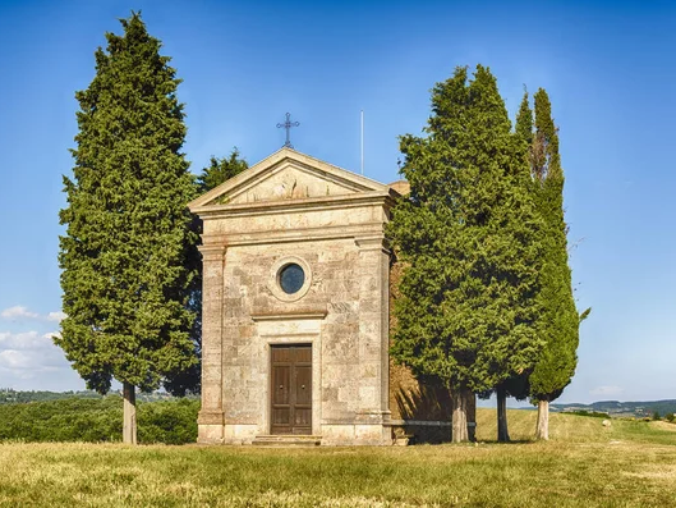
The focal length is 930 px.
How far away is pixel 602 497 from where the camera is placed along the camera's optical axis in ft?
51.5

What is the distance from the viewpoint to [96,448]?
23.4 metres

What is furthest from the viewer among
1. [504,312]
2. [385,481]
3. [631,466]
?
[504,312]

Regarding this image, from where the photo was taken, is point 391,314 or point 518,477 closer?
point 518,477

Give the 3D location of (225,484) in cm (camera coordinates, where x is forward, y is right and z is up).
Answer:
(1654, -200, -410)

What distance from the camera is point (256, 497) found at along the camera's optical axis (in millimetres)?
15042

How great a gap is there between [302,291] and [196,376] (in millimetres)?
5729

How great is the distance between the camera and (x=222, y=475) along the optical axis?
58.0 ft

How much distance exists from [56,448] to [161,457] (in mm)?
3714

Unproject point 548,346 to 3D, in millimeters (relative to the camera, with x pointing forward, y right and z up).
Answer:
(33016, 7474, -3262)

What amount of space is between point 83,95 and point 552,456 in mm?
21277

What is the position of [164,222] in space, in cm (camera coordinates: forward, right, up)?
(3219, -603, 111)

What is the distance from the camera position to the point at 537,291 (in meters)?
31.1

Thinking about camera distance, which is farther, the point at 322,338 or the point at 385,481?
the point at 322,338

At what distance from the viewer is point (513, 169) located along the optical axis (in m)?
30.7

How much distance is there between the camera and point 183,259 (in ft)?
109

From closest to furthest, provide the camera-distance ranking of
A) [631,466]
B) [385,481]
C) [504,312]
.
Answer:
[385,481] < [631,466] < [504,312]

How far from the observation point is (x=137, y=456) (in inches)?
824

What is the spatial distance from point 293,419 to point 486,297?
750 cm

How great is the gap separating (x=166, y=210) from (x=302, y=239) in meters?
5.13

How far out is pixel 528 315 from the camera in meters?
29.7

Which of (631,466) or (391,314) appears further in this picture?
(391,314)

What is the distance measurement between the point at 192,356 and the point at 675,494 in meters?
19.6
